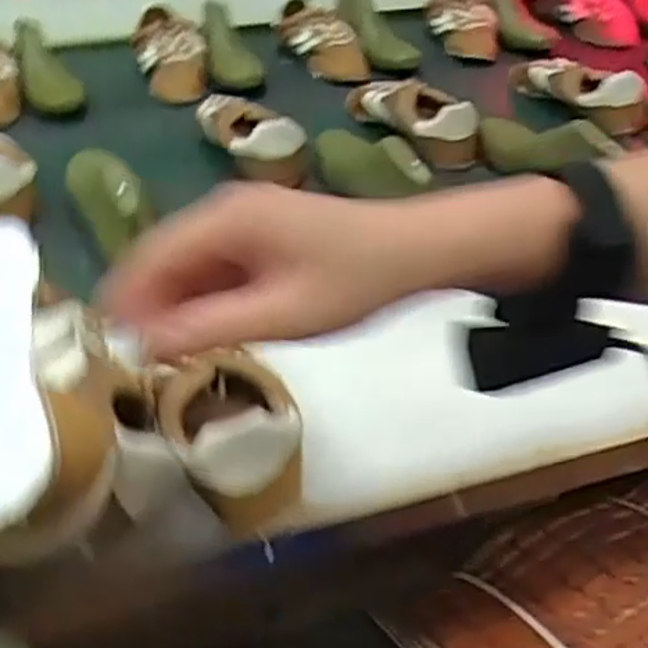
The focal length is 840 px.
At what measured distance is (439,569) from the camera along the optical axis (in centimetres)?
102.7

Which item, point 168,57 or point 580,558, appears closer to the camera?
point 580,558

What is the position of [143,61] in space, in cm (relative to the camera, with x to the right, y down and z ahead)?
(-28.5, -41.4, 131.9)

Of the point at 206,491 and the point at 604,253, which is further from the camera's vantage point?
the point at 206,491

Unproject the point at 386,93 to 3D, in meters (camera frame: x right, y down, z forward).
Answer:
(0.083, -0.311, 1.151)

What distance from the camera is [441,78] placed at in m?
1.438

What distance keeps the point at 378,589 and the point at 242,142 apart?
1.854 ft

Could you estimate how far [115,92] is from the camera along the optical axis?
123.3cm

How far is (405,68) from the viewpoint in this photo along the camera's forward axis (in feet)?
4.516

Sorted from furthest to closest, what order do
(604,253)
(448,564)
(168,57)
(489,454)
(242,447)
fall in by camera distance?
(168,57)
(448,564)
(489,454)
(242,447)
(604,253)

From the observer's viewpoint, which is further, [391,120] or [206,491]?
[391,120]

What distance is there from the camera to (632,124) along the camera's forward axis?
3.896 feet

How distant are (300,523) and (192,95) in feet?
3.080

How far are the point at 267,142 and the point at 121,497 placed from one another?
0.581 metres

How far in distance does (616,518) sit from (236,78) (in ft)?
2.768

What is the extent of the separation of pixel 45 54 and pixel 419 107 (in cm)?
55.7

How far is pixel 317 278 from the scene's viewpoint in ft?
1.006

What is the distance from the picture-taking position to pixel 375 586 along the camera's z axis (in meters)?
1.034

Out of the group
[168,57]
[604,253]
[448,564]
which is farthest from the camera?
[168,57]

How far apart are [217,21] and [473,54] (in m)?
0.458

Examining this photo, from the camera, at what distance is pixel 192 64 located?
1252 mm

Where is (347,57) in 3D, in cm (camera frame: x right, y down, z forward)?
(3.5, -41.1, 131.4)

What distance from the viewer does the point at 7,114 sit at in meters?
1.144
